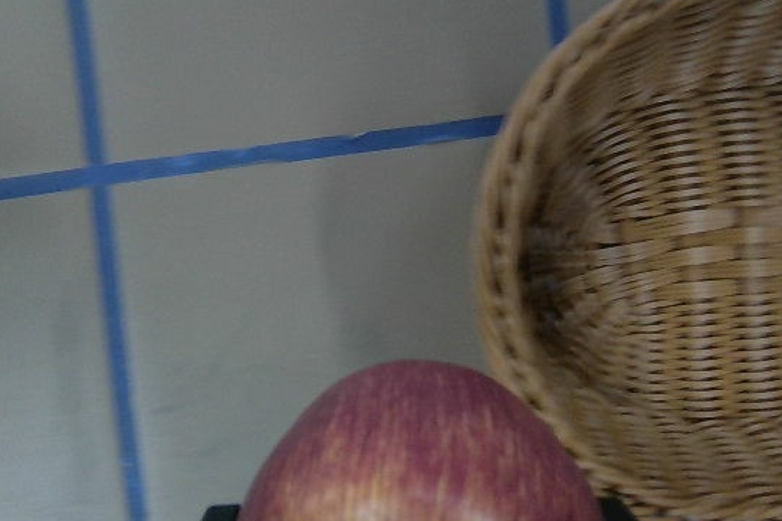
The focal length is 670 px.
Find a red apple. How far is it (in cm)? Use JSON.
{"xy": [417, 503], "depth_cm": 11.2}
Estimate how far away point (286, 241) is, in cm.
33.1
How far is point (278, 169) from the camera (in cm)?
32.9
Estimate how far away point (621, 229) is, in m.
0.331
